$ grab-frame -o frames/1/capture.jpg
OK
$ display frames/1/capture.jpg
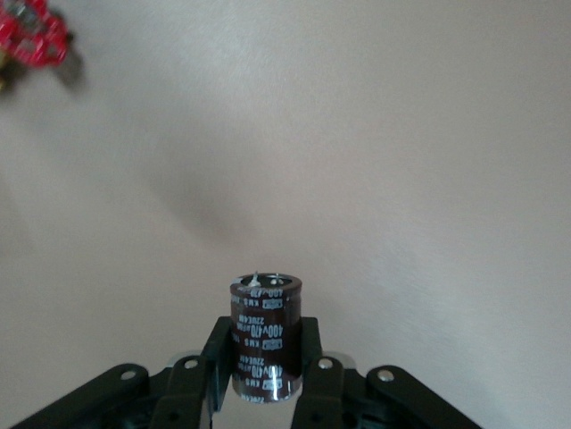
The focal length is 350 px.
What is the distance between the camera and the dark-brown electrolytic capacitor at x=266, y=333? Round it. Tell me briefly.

About 13 cm from the camera.

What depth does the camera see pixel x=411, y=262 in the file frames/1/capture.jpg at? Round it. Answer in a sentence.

I'd estimate 25 cm.

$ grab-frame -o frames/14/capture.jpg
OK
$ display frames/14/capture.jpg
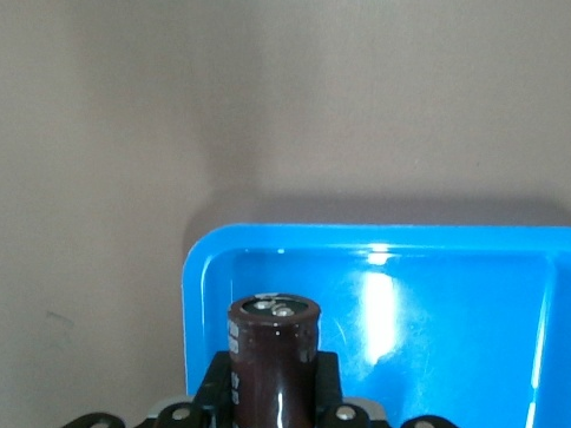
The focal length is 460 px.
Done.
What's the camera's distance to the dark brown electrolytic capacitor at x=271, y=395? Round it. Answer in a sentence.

It's roughly 13 cm from the lens.

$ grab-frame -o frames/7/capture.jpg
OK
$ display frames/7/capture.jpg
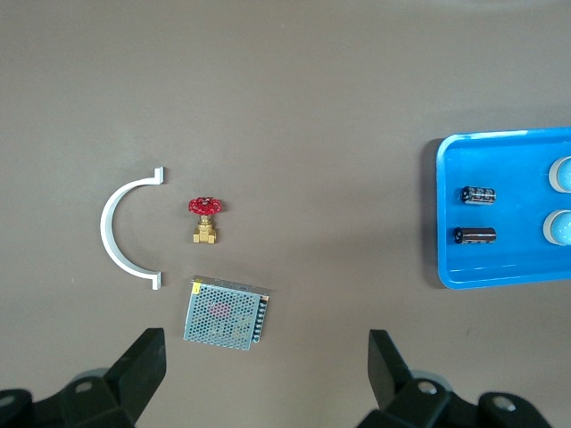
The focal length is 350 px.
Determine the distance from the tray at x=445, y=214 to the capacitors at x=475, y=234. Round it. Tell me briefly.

About 7 cm, straight-line.

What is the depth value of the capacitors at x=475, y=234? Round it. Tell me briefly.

58 cm from the camera.

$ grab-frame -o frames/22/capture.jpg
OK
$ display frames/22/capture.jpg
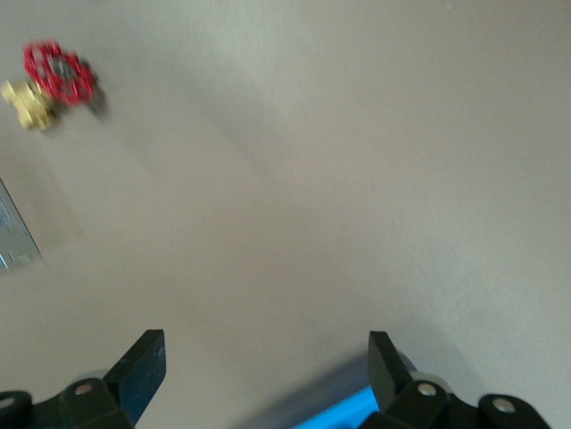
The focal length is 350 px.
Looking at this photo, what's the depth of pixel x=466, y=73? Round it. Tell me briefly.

Roughly 28 cm from the viewpoint.

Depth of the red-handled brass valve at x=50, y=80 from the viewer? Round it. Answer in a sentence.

It's 27 cm away.

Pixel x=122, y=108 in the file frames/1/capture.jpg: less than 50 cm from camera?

Yes.

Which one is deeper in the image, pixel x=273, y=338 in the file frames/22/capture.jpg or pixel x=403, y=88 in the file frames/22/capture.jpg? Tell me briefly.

pixel x=273, y=338 in the file frames/22/capture.jpg

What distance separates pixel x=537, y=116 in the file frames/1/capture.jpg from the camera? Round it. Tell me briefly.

Looks like 23 cm.

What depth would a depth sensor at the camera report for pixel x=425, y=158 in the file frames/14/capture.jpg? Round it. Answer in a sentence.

I'd say 29 cm.

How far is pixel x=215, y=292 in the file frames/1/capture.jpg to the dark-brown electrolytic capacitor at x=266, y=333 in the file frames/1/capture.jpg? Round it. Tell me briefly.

Just about 13 cm.

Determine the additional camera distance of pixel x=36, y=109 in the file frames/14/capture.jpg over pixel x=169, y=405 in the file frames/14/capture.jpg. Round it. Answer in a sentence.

I'd say 17 cm.

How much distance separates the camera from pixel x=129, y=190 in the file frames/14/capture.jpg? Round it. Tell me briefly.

Depth: 30 cm.

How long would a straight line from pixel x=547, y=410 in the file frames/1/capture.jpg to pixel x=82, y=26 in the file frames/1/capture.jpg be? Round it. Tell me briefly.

~44 cm

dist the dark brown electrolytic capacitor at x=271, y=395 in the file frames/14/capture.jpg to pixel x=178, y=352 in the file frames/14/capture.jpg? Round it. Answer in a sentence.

It comes to 20 cm.

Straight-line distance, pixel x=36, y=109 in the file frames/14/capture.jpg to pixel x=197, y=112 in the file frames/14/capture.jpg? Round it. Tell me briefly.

Roughly 10 cm in a straight line.

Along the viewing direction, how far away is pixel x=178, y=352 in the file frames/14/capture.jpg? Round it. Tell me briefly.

Estimated at 32 cm.

